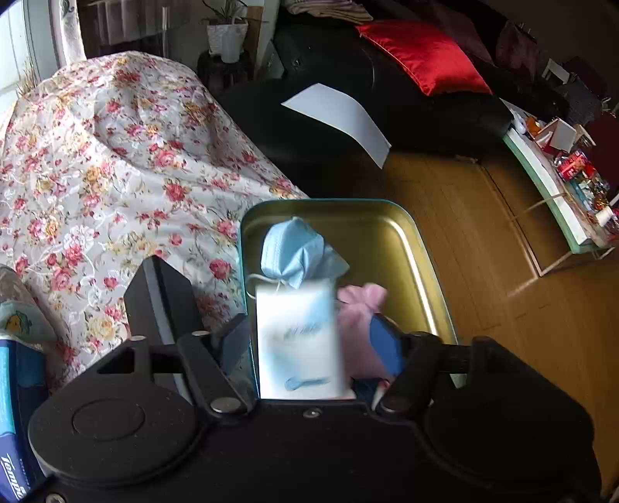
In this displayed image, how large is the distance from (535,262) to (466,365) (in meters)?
1.20

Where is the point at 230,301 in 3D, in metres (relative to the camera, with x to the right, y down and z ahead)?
(-0.074, 0.045, 0.253)

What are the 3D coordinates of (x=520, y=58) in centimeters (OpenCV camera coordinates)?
(179.8, -167.2, 155.6)

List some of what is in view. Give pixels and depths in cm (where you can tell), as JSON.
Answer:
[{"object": "white tissue pack", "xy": [298, 340]}, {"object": "pink pouch", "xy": [359, 309], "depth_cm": 23.6}, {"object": "flowered cloth", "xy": [115, 154], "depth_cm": 27.5}, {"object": "blue tissue pack", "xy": [16, 406]}, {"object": "blue face mask", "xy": [294, 252], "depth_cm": 24.9}, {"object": "black flat case", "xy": [162, 301], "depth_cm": 17.1}]

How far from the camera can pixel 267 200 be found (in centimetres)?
32.0

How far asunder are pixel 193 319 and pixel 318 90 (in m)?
0.64

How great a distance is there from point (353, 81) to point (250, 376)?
0.78 meters

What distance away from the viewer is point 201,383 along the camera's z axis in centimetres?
6.6

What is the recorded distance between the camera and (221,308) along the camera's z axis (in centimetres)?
24.4

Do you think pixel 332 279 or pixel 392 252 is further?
pixel 392 252

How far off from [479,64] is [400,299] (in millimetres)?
1793

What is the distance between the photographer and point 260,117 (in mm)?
532

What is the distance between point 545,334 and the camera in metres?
0.76

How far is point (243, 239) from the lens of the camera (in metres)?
0.28

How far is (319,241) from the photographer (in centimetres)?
26.3

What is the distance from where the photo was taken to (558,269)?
3.108ft

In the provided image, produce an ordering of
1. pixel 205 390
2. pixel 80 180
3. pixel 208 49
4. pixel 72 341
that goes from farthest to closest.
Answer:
pixel 208 49
pixel 80 180
pixel 72 341
pixel 205 390

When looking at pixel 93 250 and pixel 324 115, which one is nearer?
pixel 93 250
